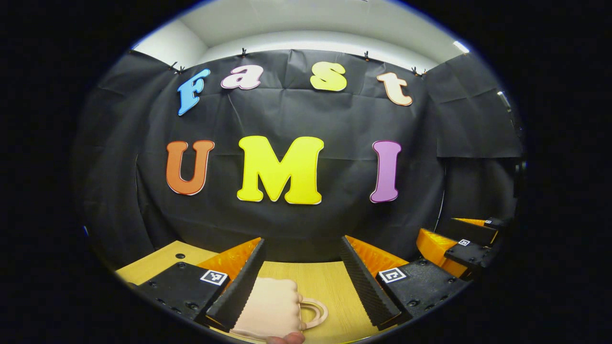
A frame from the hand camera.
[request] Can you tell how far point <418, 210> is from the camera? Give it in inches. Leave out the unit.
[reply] 23.2
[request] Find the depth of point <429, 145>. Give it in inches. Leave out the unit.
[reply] 22.6
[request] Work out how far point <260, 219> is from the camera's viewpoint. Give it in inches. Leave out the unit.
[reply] 22.2
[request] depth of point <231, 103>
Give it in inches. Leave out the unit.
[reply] 22.6
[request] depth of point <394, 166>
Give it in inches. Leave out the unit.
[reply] 23.2
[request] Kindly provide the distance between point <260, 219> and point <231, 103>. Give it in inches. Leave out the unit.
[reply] 23.8
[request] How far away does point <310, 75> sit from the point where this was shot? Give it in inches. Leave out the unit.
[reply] 23.2
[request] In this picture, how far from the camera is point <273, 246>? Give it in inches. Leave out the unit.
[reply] 22.6
